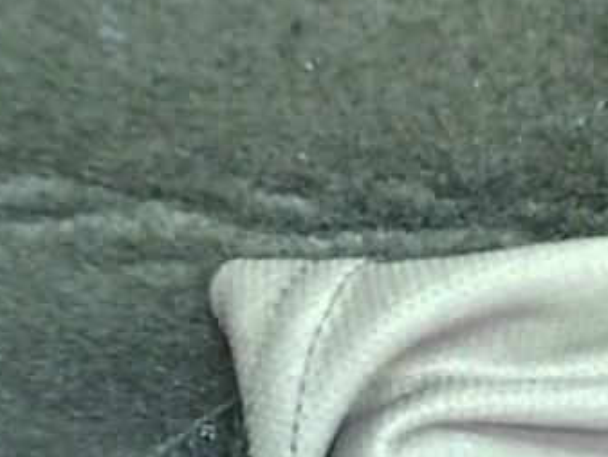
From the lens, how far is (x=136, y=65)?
10.8cm

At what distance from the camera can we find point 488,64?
0.107 metres

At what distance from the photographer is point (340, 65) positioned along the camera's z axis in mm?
108

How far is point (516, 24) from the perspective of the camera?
0.106m

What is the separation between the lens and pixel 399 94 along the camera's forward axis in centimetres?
10.8

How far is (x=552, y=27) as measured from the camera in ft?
0.346

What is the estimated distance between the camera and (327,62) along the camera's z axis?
107mm

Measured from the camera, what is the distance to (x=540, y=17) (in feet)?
0.345
